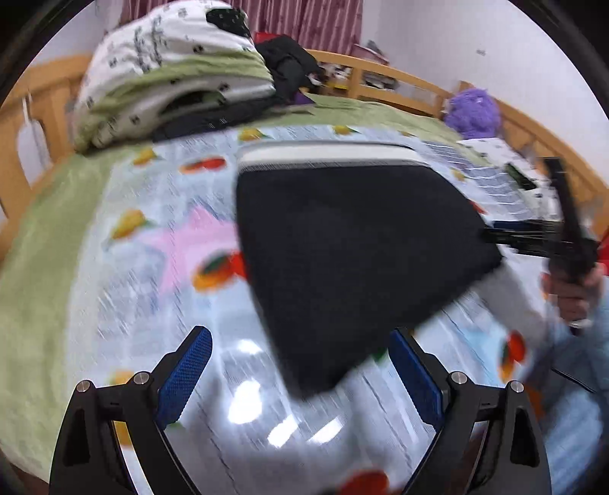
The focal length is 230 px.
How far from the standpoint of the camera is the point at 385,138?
1.859 ft

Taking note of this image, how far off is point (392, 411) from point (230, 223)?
10.20 inches

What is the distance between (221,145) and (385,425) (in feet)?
1.72

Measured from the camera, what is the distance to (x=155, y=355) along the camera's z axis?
0.16 meters

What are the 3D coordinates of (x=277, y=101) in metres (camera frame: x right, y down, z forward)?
(-0.069, -0.479, 0.568)

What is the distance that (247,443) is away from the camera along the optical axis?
0.12 m

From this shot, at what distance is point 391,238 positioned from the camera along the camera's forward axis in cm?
22.5

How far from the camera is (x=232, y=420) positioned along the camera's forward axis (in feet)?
0.44

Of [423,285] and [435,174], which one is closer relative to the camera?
[423,285]

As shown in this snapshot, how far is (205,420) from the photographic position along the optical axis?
0.13 meters

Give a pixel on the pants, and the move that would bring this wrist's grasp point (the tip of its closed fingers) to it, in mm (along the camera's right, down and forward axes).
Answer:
[342,247], offset (39, -50, 81)

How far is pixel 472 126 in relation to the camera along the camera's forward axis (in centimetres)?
91.7

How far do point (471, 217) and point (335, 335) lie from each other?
0.28m

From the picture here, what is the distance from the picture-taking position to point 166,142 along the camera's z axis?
0.42 meters

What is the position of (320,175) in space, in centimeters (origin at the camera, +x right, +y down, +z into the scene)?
(2.5, -10.9, 27.3)

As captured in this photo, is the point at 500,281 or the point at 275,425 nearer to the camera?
the point at 275,425

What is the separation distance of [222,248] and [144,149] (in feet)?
1.35

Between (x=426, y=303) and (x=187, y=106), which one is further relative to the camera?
(x=187, y=106)
